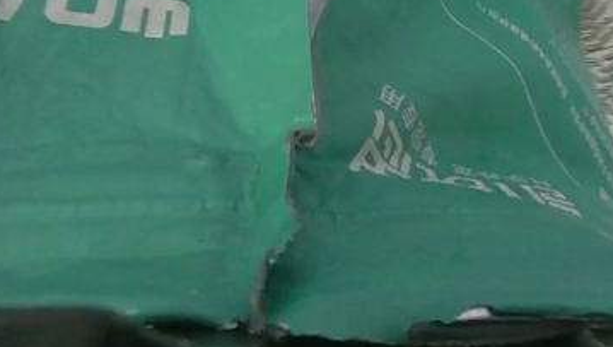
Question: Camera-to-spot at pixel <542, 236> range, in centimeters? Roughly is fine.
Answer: 10

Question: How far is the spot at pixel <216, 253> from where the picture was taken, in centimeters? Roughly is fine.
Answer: 8

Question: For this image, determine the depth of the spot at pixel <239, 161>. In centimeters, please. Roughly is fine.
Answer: 9

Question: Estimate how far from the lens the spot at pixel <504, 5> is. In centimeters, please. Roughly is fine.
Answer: 14

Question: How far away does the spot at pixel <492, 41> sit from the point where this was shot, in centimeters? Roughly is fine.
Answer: 13

